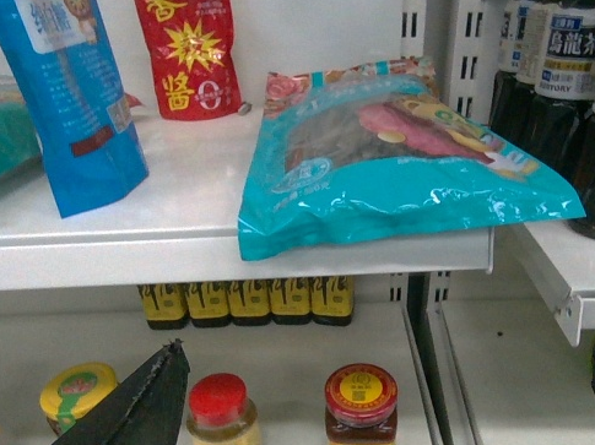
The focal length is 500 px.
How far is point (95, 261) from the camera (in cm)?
32.1
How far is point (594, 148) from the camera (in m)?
0.395
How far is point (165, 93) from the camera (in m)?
0.553
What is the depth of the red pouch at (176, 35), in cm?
53.4
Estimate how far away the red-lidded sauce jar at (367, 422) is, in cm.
47.9
